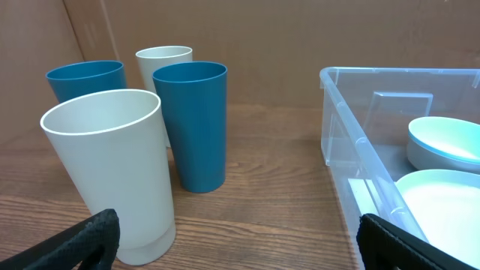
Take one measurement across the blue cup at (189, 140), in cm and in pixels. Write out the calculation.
True span ~ 17.8 cm
Edges: (189, 62), (189, 190)
Span in the image = 190 - 62 = 128 px
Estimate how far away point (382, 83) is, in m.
0.387
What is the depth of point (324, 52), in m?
0.536
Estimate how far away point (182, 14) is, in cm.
54.1
